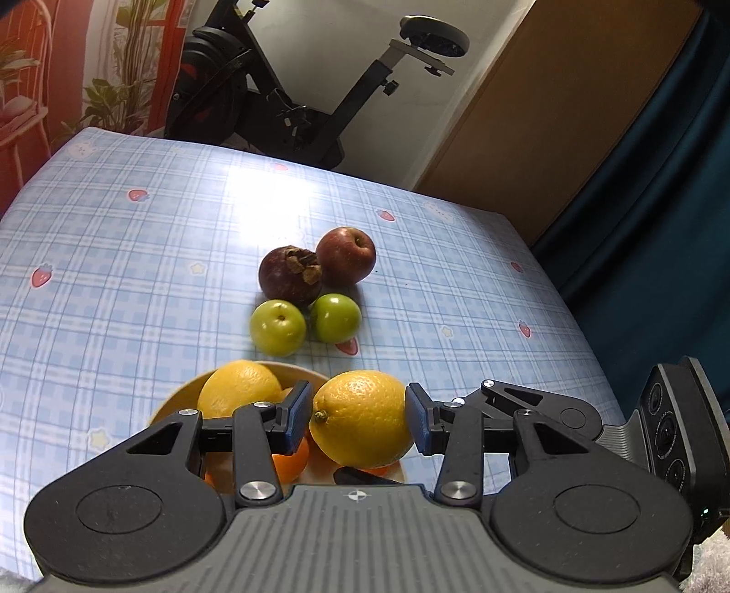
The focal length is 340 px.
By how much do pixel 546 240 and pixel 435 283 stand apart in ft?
1.52

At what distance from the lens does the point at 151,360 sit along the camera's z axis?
0.783 ft

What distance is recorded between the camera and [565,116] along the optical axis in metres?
0.52

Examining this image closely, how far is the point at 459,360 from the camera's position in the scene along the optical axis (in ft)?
1.23

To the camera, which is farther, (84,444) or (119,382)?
(119,382)

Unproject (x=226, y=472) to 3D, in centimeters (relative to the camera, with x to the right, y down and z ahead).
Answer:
(-9.3, 11.5, 21.0)

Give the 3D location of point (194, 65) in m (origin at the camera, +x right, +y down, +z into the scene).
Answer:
(-0.555, -0.831, 0.842)

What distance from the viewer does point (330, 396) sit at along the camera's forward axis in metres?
0.15

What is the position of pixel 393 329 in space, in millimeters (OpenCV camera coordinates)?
(39, 21, 366)

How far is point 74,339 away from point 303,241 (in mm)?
272

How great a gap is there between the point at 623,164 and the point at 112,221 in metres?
0.90

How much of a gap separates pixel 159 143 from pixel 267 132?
0.70 metres

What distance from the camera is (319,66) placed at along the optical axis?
106.7 centimetres

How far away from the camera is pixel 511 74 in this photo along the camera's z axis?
0.50 metres

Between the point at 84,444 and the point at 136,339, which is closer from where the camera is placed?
the point at 84,444

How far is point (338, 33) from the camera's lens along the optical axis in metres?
0.96

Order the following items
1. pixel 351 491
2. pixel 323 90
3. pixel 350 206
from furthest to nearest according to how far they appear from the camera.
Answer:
pixel 323 90
pixel 350 206
pixel 351 491

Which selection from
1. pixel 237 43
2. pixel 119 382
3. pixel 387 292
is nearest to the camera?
pixel 119 382

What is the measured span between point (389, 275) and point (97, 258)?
13.20 inches

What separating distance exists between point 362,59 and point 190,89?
0.63 metres

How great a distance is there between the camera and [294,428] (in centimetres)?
10.4

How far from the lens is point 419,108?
111.4cm
